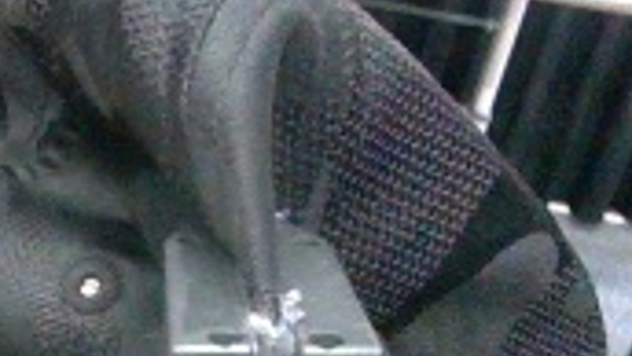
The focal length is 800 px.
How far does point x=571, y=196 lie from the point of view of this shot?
2410 mm
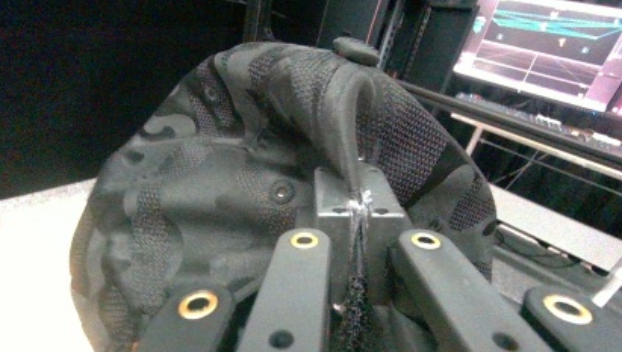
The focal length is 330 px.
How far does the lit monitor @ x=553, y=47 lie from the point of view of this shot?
1277 mm
